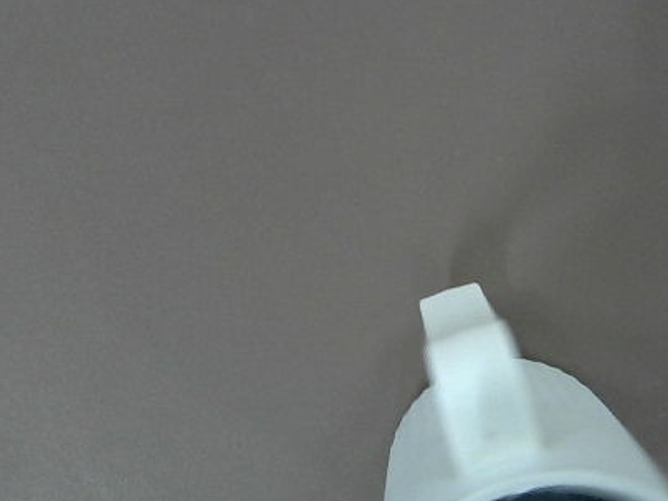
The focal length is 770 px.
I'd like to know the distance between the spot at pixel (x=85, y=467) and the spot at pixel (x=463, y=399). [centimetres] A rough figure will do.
14 cm.

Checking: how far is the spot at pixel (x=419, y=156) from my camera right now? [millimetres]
237 mm.

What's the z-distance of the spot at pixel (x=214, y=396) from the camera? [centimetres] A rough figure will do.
26 cm.

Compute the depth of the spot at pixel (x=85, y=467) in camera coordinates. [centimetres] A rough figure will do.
27 cm.

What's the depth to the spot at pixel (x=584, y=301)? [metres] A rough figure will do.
0.24 m.

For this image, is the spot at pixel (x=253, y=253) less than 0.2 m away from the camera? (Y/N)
N.

